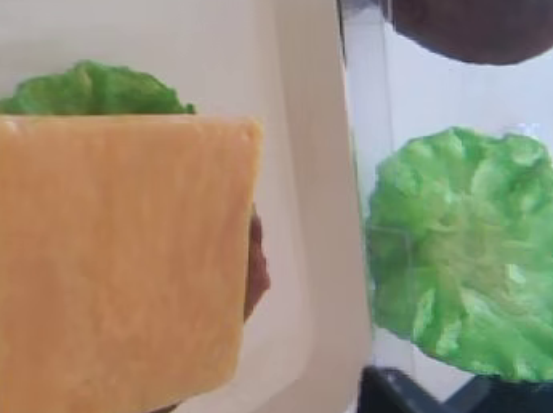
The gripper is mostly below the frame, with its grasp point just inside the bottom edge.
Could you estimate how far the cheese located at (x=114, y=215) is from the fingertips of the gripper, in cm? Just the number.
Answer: 8.6
